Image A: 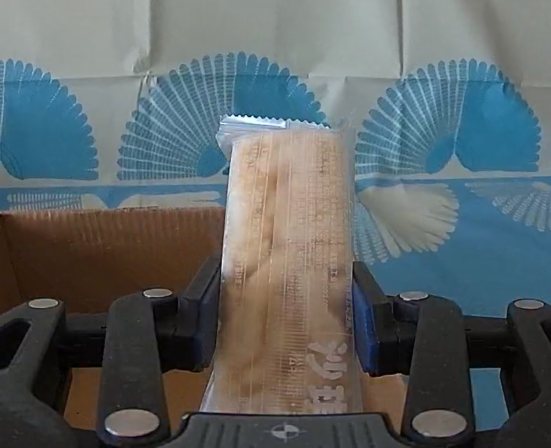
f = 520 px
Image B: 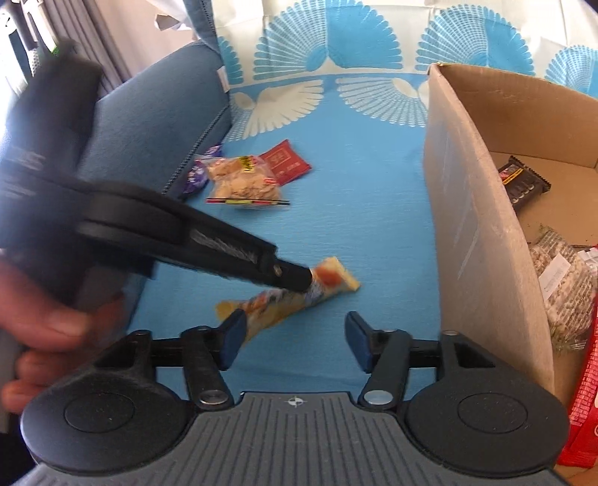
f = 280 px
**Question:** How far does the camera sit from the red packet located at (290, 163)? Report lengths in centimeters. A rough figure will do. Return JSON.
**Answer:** {"answer_cm": 32}

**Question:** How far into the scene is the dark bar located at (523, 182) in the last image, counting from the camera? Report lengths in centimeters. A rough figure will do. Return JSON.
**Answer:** {"answer_cm": 19}

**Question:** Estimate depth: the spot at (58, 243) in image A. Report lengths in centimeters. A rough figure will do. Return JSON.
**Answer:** {"answer_cm": 39}

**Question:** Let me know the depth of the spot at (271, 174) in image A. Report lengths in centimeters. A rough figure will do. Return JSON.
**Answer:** {"answer_cm": 15}

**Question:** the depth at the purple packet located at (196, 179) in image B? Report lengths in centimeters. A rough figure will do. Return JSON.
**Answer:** {"answer_cm": 35}

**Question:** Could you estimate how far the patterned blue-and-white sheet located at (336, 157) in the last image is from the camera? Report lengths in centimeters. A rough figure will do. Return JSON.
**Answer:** {"answer_cm": 33}

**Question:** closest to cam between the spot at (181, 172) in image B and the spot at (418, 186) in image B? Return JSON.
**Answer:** {"answer": "spot at (418, 186) in image B"}

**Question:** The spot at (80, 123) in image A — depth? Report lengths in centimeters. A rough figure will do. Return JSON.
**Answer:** {"answer_cm": 61}

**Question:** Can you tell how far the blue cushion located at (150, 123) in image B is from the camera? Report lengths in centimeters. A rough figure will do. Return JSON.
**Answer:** {"answer_cm": 29}

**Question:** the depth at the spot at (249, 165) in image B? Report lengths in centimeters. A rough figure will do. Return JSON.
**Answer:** {"answer_cm": 29}

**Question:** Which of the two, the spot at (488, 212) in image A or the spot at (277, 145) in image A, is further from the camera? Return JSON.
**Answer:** {"answer": "spot at (488, 212) in image A"}

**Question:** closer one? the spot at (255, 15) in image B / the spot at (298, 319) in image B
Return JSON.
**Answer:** {"answer": "spot at (298, 319) in image B"}

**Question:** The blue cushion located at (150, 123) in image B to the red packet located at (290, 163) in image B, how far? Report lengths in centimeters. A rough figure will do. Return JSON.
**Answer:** {"answer_cm": 19}

